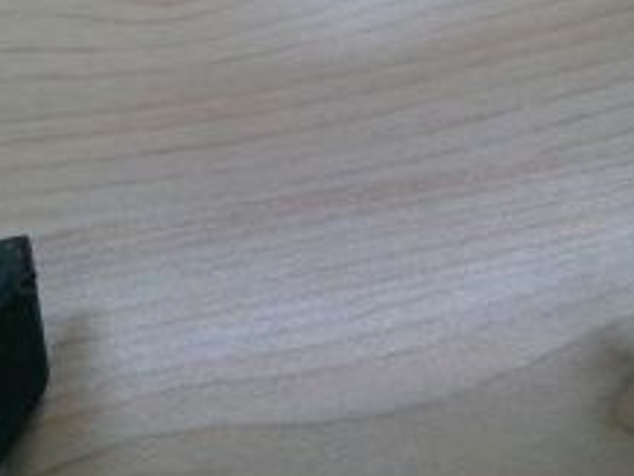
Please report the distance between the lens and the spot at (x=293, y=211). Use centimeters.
The camera is 10.9 centimeters from the spot at (x=293, y=211).

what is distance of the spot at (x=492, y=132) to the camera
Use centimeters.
Approximately 11.6 centimeters.

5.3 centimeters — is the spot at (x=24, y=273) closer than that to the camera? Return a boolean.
false

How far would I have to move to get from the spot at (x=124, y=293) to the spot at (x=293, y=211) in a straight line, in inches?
roughly 1.2 inches

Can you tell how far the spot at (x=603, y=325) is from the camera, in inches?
4.0 inches or so.

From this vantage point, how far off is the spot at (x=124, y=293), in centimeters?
It's 10.2 centimeters away.

